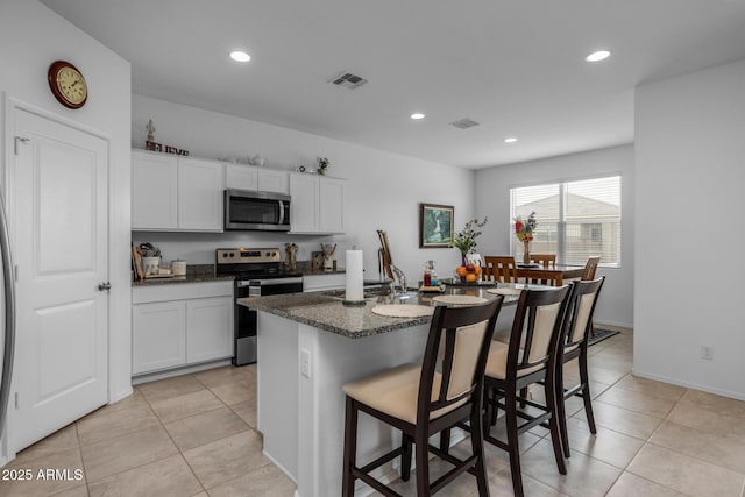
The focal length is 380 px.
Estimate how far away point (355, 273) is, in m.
2.06
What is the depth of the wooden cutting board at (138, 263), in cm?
344.7
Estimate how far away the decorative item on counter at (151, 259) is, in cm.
359.6
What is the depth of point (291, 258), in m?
4.72
